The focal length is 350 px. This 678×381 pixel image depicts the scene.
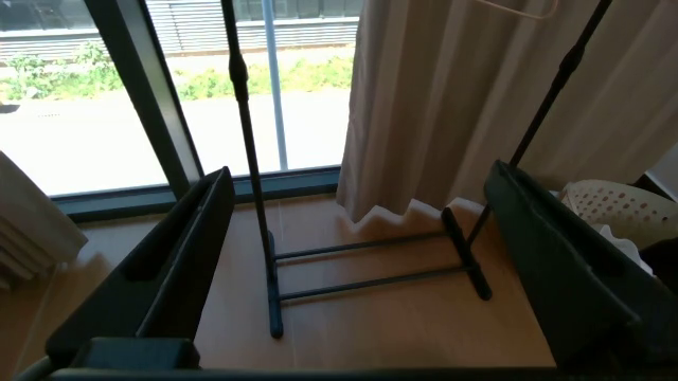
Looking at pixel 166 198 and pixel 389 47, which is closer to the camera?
pixel 389 47

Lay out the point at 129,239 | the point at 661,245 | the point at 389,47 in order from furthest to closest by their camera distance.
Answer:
the point at 129,239
the point at 661,245
the point at 389,47

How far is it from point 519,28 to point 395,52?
1.073ft

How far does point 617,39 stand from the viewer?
0.989 meters

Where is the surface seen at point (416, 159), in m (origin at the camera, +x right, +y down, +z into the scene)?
(0.277, -0.115, 1.185)

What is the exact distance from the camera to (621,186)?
120.9cm

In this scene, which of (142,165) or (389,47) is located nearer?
(389,47)

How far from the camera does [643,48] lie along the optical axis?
40.14 inches

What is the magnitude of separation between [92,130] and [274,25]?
741 millimetres

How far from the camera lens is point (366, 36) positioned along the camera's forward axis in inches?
34.07

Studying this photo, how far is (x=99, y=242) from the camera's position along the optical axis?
1324 mm

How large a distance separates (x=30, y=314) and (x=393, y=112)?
53.62 inches

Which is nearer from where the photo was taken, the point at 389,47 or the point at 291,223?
the point at 389,47

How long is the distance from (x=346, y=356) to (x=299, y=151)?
0.803m

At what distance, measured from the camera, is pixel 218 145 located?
53.34 inches

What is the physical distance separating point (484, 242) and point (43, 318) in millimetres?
1608

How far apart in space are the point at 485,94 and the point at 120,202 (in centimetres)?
140.7

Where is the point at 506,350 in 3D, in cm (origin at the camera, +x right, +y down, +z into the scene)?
(56.3, 52.3, 113.0)

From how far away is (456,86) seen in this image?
1.054 m

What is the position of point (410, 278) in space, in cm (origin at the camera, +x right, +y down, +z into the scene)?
(27.5, 32.0, 127.4)

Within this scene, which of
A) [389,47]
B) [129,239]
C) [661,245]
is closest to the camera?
[389,47]

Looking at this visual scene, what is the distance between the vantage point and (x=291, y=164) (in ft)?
4.924

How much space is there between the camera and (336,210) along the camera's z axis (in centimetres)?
148.3
